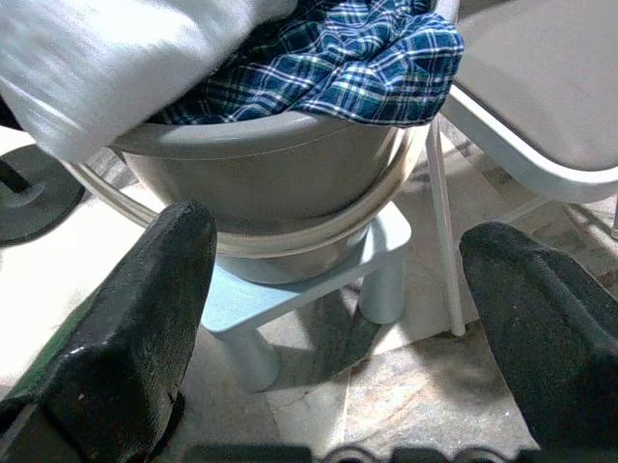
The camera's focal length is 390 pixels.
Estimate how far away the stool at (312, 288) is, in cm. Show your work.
Physical size ≈ 27.2 cm
Endpoints: (218, 338), (409, 239)
Size in the image = √((409 − 218)² + (338 − 239)²) = 215 px
Depth = focal length × physical size / size in the image = 390 × 27.2 / 215 = 49.3 cm
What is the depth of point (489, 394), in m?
0.675
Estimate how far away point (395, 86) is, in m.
0.201
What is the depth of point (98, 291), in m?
0.066
